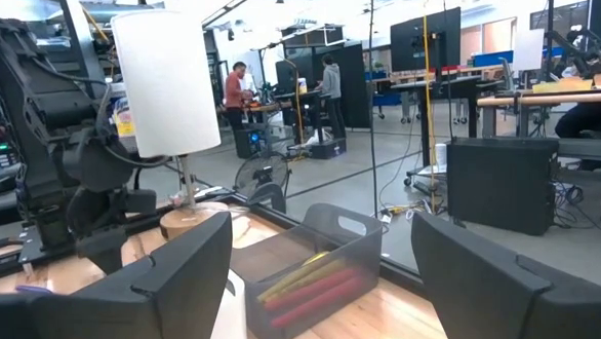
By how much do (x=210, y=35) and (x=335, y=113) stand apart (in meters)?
2.282

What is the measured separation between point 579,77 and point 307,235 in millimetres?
2493

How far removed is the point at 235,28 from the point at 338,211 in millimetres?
5165

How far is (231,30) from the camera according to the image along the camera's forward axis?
5.010 m

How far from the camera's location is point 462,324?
82 mm

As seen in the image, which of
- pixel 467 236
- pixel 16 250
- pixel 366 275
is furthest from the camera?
pixel 16 250

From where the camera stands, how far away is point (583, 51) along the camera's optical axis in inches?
83.45

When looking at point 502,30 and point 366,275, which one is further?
point 502,30

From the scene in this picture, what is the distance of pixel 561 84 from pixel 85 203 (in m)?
2.612

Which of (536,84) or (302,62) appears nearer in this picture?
(536,84)

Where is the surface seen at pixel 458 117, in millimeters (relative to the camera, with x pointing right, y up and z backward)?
(1667, 546, -3522)

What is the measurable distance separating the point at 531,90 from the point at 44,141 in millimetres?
2587

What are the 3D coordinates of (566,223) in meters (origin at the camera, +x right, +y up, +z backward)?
(1.747, -0.353, -2.195)

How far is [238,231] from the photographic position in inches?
25.22

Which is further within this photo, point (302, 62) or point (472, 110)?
point (302, 62)

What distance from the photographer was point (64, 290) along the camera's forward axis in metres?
0.511

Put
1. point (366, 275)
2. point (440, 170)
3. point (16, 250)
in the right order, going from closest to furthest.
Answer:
point (366, 275)
point (16, 250)
point (440, 170)

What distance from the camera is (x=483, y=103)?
2329 millimetres

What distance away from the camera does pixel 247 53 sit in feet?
16.891

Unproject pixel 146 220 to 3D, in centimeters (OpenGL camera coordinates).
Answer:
(-34.4, -11.3, -73.5)

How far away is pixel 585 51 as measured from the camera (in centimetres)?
207.9

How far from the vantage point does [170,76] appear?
585mm

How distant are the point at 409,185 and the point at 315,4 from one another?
334.5 cm
